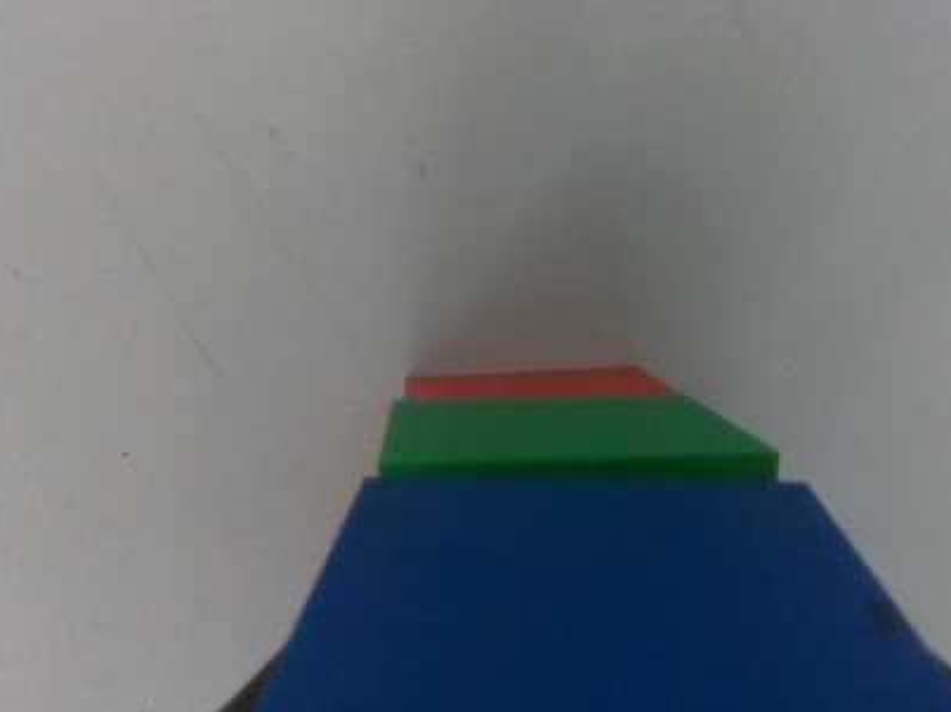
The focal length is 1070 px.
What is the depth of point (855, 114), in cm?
22.5
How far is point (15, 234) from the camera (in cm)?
21.8
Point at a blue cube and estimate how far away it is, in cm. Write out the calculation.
Position in the image: (602, 661)
Endpoints: (277, 663), (935, 663)
Apparent span = 935 - 277 = 658 px
Actual span ≈ 6.3 cm
Depth = focal length * actual span / apparent span = 1070 * 6.3 / 658 = 10.2 cm
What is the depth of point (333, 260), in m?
0.223
